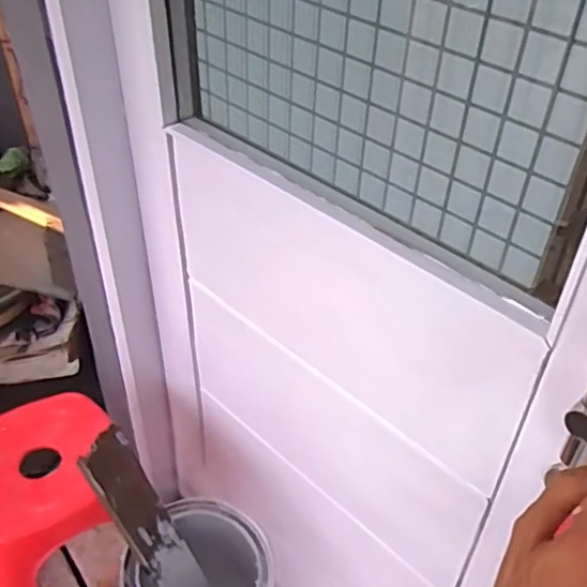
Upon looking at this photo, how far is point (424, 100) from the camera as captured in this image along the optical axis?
60.1 cm

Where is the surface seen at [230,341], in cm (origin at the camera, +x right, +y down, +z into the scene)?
(-11.0, 8.4, 113.8)

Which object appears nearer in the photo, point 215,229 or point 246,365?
point 215,229

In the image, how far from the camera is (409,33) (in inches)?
22.84

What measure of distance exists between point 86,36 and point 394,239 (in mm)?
600

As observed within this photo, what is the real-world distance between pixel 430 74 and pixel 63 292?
110.3cm

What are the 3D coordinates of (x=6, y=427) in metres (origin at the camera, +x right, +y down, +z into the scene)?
(-0.478, 0.225, 1.088)

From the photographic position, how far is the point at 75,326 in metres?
1.465

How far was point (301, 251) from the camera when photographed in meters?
0.888

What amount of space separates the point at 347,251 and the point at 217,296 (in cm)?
36.1

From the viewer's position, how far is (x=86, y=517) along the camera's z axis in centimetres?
94.8

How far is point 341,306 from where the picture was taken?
0.885m

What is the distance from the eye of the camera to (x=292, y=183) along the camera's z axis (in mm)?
800

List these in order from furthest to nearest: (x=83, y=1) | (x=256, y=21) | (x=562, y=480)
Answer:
1. (x=83, y=1)
2. (x=256, y=21)
3. (x=562, y=480)

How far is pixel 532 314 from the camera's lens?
0.615 meters

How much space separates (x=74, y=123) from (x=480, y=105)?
0.748 m

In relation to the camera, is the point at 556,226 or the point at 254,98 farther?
the point at 254,98

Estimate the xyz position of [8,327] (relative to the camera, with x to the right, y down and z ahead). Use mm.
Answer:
(-636, 76, 1461)

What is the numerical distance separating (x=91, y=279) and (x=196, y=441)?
470 millimetres

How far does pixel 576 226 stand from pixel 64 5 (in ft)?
2.573

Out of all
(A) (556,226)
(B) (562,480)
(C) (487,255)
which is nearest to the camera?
(B) (562,480)

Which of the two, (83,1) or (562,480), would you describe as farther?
(83,1)

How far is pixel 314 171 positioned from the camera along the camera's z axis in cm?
76.1
